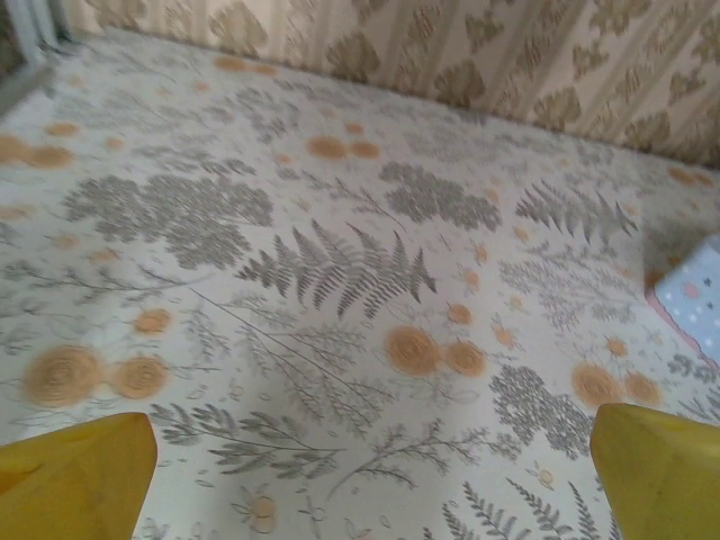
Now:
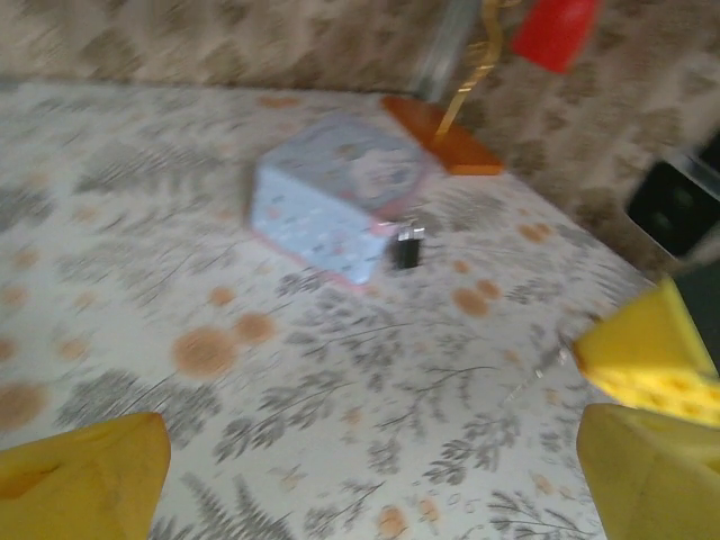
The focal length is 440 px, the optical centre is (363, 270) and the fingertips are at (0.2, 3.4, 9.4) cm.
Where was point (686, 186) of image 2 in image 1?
out of view
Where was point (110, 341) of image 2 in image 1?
[528, 343]
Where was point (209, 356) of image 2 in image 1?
[601, 394]
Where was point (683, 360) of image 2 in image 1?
out of view
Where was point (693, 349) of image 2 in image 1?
out of view
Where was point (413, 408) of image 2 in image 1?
out of view
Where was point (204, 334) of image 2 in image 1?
[599, 373]
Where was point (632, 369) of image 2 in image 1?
out of view
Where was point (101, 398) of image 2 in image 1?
[520, 385]
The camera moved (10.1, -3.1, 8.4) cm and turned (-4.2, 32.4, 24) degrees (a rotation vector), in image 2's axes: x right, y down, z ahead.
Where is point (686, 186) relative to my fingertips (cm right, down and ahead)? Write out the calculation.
In image 1: out of view, so can't triangulate
Depth by eye ≈ 19.6 cm
Right of the camera ≈ 14.6 cm
Down from the camera ≈ -3.8 cm
Offset = (right, down, depth) − fingertips = (14.6, -3.8, 19.6) − (0.2, 3.4, 9.4) = (14.4, -7.2, 10.2) cm
If I closed now, would that point be between the fingertips? no
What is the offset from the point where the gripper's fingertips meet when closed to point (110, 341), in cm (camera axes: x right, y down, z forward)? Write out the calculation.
In image 1: (528, 343)
Lens distortion: small
Corrected for the turn = (528, 343) rotated by (4.2, -32.4, -24) degrees = (285, 289)
Disparity in x = 285 − 110 = 175 px
Pixels from centre = 285 − 363 = -78 px
Depth = (focal length × move right − pixels from centre × move ahead) ÷ disparity = (440 × 10.1 − (-78) × 8.4) ÷ 175 = (4444 − (-655.2)) ÷ 175 = 5099.2 ÷ 175 = 29.1 cm
Right of the camera ≈ -16.9 cm
Down from the camera ≈ 4.7 cm
Offset = (right, down, depth) − fingertips = (-16.9, 4.7, 29.1) − (0.2, 3.4, 9.4) = (-17.1, 1.3, 19.7) cm
If I closed now, would that point be between the fingertips? no
